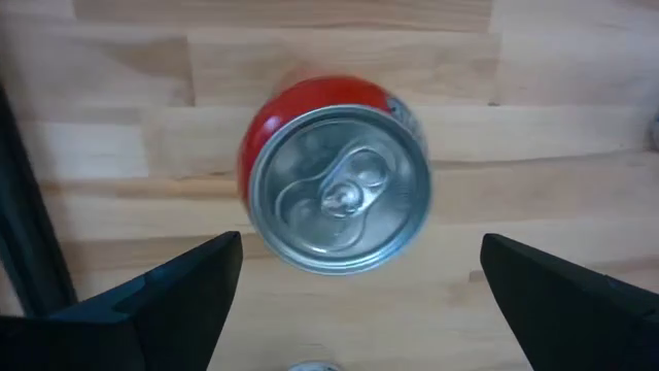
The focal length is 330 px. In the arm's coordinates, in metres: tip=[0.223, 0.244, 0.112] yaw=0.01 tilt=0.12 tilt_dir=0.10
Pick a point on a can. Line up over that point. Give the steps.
Can: pixel (335, 176)
Going straight down, the gripper lands at: (363, 246)
Offset right in the picture ≈ -0.010 m
Offset up in the picture ≈ 0.024 m
Picture right, in the arm's axes = (cos(yaw), sin(yaw)) = (cos(0.01), sin(0.01)) = (1.000, 0.010)
Picture up, in the arm's axes = (-sin(yaw), cos(yaw)) = (-0.010, 1.000)
Move = offset right * picture right + offset up * picture up = -0.010 * (1.000, 0.010) + 0.024 * (-0.010, 1.000) = (-0.010, 0.024) m
Target = tip + move = (0.223, 0.244) + (-0.010, 0.024) = (0.213, 0.268) m
Length of the move = sqrt((-0.010)^2 + 0.024^2) = 0.026 m
Lined up before moving (within 0.02 m)? 0.026 >= 0.02, so no
